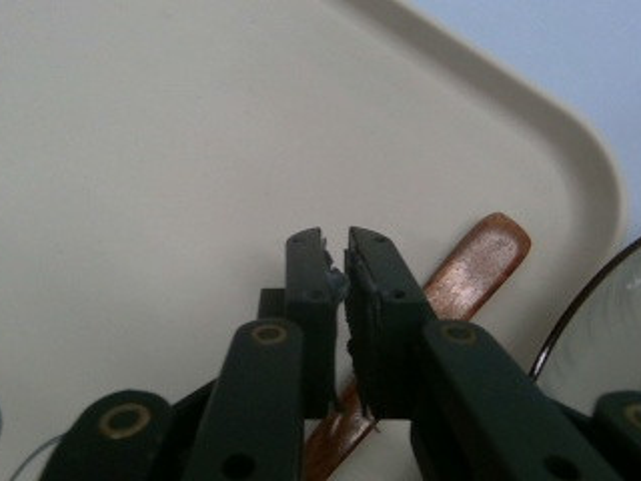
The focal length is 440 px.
Query: Distance of the surface at (117, 223) from the lens? No need to be exact. Tell me briefly.
Result: 133 mm, roughly.
Query: what is distance of the surface at (295, 177) to the camera
No need to be exact. Tell me briefly.
Result: Looks like 139 mm.
Query: how far away is the surface at (533, 301) from the camera in this shot
No need to be exact. Answer in a sentence.
Result: The surface at (533, 301) sits about 127 mm away.
Query: Please report the distance between the lens and the surface at (575, 283). No need to be exact. Tell me briefly.
Result: Maybe 124 mm.
Query: I'd like the distance from the camera to the surface at (79, 349). No need to be exact. Tell me briefly.
Result: Around 123 mm.
Query: Find the depth of the surface at (81, 291). No need to be exact. Tell me briefly.
Result: Around 127 mm.
